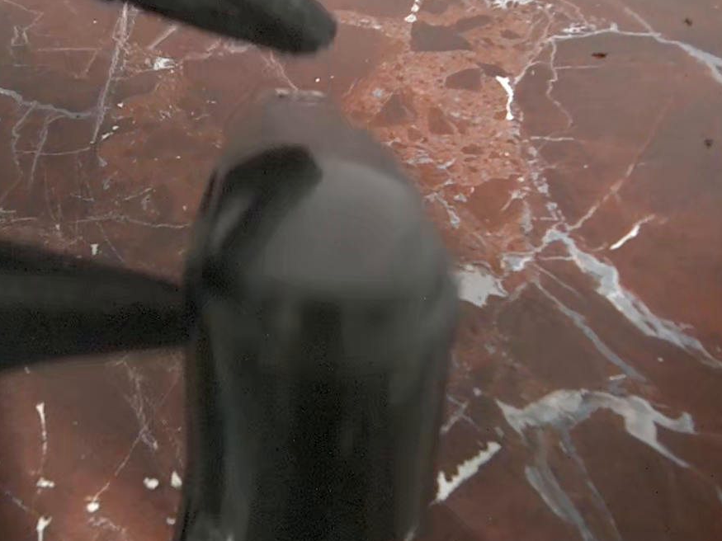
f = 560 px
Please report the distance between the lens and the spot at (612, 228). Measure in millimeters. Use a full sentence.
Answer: From where the picture was taken, the spot at (612, 228) is about 186 millimetres away.
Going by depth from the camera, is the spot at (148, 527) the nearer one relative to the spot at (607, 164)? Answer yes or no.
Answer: Yes
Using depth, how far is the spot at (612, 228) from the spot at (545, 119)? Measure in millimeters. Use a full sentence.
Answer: The real-world distance between the spot at (612, 228) and the spot at (545, 119) is approximately 52 millimetres.
